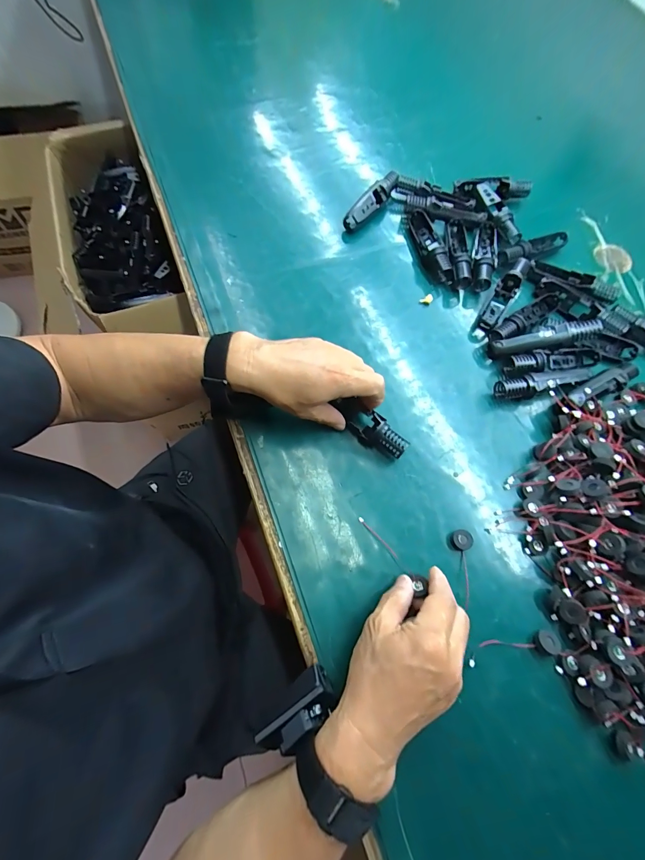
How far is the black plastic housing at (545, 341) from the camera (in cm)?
42.9
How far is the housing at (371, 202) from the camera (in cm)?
51.7
